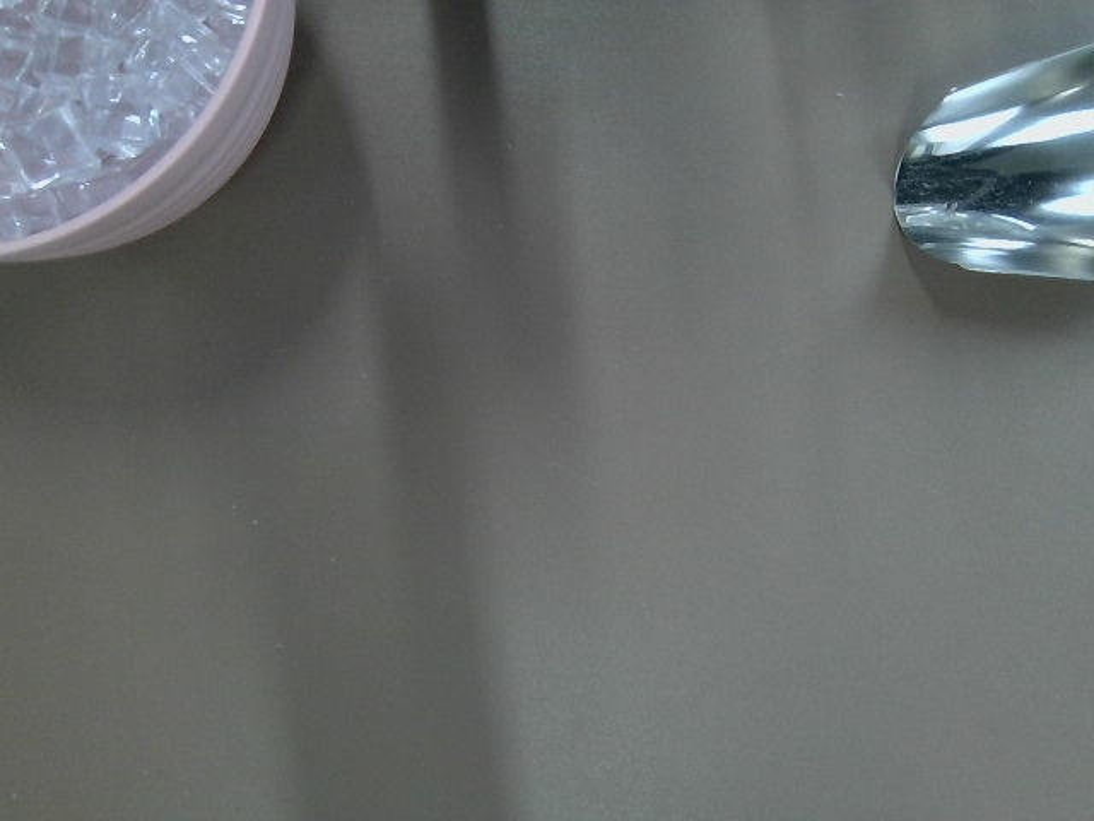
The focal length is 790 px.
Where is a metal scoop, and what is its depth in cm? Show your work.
Location: (1007, 170)
Opposite edges: (994, 76), (994, 272)
Apparent span = 272 − 76 = 196 px
Real span ≈ 7.8 cm
Distance from the camera = focal length × real span ÷ apparent span = 790 × 7.8 ÷ 196 = 31.4 cm
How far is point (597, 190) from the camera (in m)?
0.33
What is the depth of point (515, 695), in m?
0.32
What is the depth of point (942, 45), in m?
0.32
